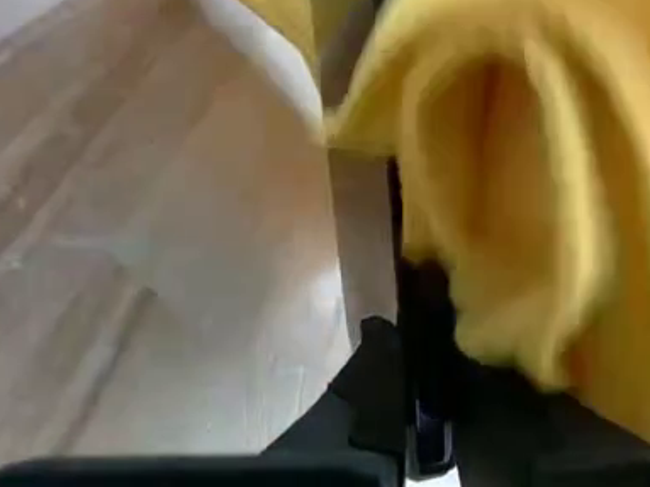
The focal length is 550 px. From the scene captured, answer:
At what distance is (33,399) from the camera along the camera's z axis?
11.8 cm

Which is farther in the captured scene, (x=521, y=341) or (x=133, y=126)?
(x=133, y=126)

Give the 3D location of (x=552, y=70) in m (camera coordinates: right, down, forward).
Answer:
(0.028, -0.021, 0.064)

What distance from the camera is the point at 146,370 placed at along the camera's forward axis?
0.14 m

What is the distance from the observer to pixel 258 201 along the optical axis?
185 mm

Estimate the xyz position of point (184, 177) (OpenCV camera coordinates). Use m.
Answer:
(-0.040, -0.019, 0.162)

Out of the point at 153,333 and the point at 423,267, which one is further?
the point at 153,333

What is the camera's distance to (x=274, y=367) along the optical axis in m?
0.17

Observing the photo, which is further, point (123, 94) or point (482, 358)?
point (123, 94)

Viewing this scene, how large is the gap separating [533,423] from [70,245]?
109 millimetres

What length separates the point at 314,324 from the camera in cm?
19.2

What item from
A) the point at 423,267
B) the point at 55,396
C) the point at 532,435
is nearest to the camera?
the point at 532,435

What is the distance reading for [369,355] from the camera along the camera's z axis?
0.09 m

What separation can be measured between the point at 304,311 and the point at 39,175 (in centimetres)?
9.1

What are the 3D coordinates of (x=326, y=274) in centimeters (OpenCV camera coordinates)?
(0.1, 1.1, 20.4)

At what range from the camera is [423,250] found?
0.276 ft

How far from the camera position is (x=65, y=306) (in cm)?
12.7

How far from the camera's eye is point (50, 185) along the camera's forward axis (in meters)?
0.13

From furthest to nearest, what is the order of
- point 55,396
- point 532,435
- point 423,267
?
point 55,396 > point 423,267 > point 532,435

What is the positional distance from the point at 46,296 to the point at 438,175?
9.2 centimetres

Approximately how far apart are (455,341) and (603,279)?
2.5 centimetres

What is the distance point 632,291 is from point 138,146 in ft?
0.41

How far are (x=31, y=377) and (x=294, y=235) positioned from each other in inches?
3.79
